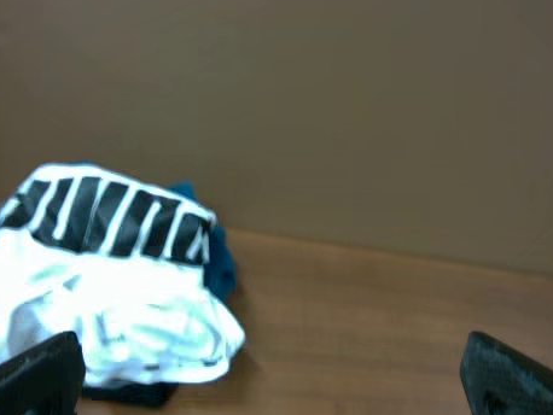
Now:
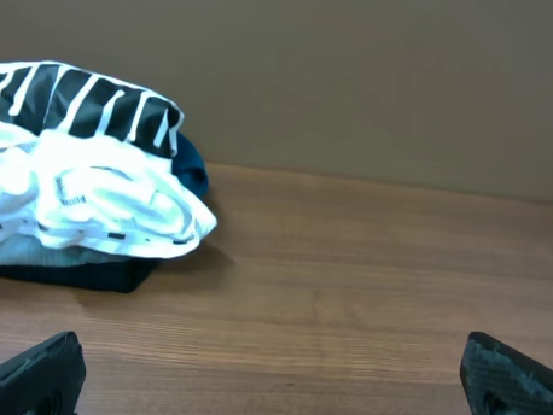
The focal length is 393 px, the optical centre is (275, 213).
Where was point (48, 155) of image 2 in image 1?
[91, 291]
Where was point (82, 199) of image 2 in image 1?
[121, 338]
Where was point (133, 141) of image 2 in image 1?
[168, 258]
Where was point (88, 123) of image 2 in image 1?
[126, 242]
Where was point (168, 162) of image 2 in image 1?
[200, 271]
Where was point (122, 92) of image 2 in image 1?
[159, 205]
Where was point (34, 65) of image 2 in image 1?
[76, 176]
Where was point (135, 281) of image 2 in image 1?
[166, 393]
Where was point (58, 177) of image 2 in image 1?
[99, 316]
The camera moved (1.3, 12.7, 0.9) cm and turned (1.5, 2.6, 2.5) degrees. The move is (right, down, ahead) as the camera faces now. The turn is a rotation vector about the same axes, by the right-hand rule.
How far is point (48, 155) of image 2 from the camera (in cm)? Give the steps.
In image 1: (91, 291)
Lens distortion: small
Without the rotation = (91, 291) rotated by (-1.5, -2.6, -2.5) degrees = (72, 312)
Disparity in y = 312 − 155 = 157 px
Pixels from centre = 312 − 213 = 99 px
Depth = (focal length × move down − pixels from centre × move ahead) ÷ disparity = (393 × 12.7 − 99 × 0.9) ÷ 157 = (4991.1 − 89.1) ÷ 157 = 4902 ÷ 157 = 31.2 cm
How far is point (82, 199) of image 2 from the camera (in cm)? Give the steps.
In image 1: (121, 338)
Lens distortion: small
Without the rotation = (121, 338) rotated by (-1.5, -2.6, -2.5) degrees = (105, 359)
Disparity in y = 359 − 199 = 160 px
Pixels from centre = 359 − 213 = 146 px
Depth = (focal length × move down − pixels from centre × move ahead) ÷ disparity = (393 × 12.7 − 146 × 0.9) ÷ 160 = (4991.1 − 131.4) ÷ 160 = 4859.7 ÷ 160 = 30.4 cm
